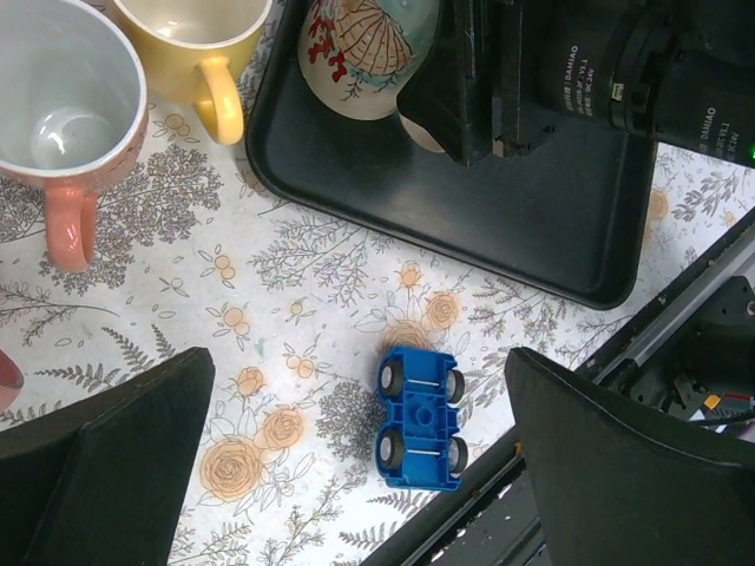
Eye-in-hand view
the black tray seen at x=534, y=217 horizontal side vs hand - right
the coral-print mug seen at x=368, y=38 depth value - 29.4 centimetres
